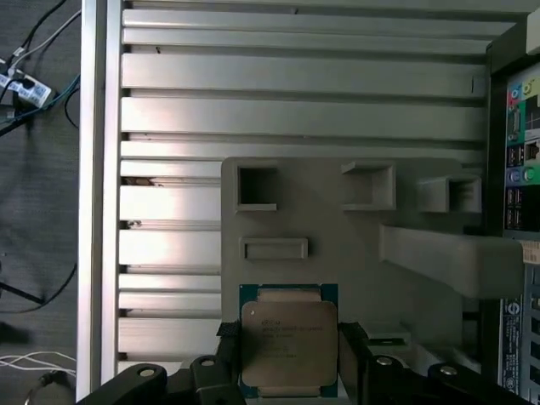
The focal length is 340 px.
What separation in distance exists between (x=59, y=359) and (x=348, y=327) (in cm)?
129.6

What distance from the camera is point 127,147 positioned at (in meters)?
0.300

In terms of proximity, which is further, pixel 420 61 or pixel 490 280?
pixel 420 61

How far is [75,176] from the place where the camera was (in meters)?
1.103

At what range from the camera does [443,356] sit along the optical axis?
29.3 cm

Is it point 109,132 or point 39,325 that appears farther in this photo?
point 39,325

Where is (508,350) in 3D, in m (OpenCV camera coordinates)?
(0.209, 0.130, 0.290)

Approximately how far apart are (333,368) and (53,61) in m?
1.329

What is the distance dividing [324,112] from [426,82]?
9.9 cm

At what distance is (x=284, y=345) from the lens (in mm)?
143

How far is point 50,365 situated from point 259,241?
1206 mm

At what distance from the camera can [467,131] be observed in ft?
1.011

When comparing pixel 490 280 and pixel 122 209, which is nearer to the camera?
pixel 490 280

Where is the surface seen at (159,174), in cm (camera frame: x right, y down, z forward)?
(-9.9, -2.5, 30.2)

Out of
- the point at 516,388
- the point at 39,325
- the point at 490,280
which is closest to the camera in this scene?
the point at 490,280

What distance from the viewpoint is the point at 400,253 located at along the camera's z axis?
0.257m

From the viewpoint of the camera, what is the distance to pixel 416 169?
300 millimetres

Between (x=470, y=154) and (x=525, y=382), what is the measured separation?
0.204m

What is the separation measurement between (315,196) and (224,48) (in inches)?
6.16

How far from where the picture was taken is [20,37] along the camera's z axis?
1.102 meters

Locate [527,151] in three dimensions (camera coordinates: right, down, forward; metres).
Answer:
(0.207, -0.041, 0.267)

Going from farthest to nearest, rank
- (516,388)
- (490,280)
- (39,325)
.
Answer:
(39,325)
(516,388)
(490,280)

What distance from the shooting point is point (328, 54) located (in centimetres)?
30.6
